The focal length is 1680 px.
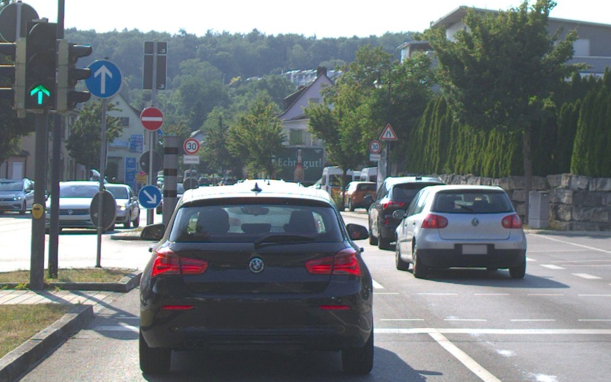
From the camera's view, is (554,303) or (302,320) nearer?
(302,320)

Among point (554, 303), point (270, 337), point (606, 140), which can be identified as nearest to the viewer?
point (270, 337)

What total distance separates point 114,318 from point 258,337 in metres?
6.54

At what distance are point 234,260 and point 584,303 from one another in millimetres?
10049

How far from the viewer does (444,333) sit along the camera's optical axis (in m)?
16.7

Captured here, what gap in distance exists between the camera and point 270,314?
456 inches

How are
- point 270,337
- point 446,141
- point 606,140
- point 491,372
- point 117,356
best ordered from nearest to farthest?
point 270,337 < point 491,372 < point 117,356 < point 606,140 < point 446,141

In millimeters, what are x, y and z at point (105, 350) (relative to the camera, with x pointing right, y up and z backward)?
(-1751, -1387, -14662)

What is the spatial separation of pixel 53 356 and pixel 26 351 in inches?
15.0

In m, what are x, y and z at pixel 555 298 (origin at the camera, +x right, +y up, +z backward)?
(3.28, -1.40, -22.09)

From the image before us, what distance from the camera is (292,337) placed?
11.7m

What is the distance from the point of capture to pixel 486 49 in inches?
2197

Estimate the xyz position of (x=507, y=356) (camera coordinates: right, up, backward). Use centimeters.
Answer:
(174, -142, -1450)

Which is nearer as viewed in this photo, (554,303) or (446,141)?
(554,303)

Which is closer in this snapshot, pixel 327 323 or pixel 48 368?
pixel 327 323

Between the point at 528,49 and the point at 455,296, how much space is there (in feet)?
107

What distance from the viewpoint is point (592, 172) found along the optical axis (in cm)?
5325

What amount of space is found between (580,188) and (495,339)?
3776 centimetres

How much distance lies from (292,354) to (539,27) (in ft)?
144

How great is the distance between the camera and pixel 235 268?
11772 millimetres

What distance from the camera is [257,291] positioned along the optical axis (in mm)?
11764

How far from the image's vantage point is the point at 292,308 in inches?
462

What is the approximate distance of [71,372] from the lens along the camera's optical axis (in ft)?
42.7
